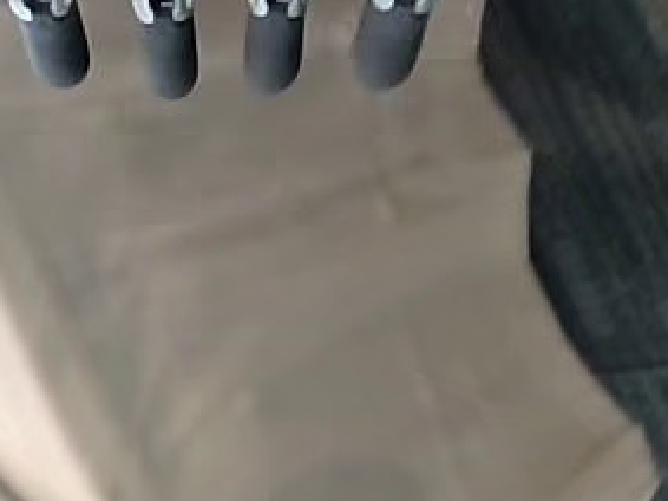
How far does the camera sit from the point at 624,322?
0.76 meters

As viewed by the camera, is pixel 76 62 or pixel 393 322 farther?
pixel 393 322

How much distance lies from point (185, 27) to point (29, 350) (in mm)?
196

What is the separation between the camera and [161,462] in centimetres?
33.2

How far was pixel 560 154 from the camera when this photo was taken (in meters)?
0.72

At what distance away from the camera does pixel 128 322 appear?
327 millimetres

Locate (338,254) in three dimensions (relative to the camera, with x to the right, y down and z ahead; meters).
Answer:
(0.002, 0.002, 0.402)

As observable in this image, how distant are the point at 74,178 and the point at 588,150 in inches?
20.16

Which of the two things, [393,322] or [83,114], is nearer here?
[83,114]

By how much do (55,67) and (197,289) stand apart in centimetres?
20.3

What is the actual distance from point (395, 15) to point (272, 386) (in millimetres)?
254

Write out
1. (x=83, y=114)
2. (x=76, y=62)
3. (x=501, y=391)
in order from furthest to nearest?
(x=501, y=391), (x=83, y=114), (x=76, y=62)

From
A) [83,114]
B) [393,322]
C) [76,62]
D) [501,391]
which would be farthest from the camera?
[501,391]

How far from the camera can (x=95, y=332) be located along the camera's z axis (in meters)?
0.32

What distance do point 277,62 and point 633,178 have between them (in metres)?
0.59

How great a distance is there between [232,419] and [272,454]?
28 millimetres

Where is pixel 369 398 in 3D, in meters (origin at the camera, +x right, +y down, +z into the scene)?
(0.016, 0.076, 0.404)

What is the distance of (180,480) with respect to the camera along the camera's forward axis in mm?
336

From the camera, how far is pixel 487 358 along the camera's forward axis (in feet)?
1.51

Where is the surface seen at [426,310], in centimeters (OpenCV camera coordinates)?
(4.8, 3.3, 43.6)

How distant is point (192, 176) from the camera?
35.0 cm

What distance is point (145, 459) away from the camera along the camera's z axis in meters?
0.33
